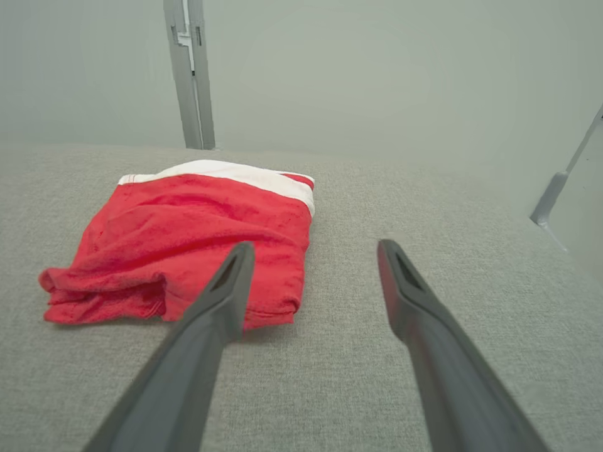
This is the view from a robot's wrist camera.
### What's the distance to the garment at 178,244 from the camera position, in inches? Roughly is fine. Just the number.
8

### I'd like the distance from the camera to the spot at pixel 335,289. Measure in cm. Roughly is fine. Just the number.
24

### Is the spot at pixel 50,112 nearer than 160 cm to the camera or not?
yes

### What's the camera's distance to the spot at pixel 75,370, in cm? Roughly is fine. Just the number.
18

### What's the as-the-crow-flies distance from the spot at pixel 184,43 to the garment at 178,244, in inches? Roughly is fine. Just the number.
25

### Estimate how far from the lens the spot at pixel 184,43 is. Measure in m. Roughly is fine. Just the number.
0.65

